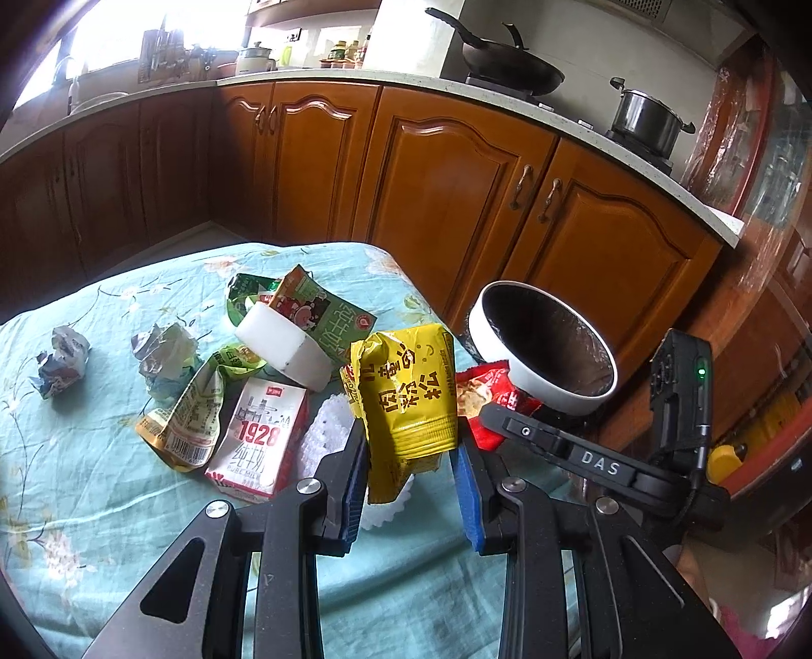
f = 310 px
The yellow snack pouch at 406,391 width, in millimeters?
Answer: 31
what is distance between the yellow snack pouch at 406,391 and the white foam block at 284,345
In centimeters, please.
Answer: 10.7
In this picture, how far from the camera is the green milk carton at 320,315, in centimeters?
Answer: 24.7
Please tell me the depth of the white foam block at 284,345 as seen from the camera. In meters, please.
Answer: 0.178
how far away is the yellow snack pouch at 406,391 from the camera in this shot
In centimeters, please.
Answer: 10.2
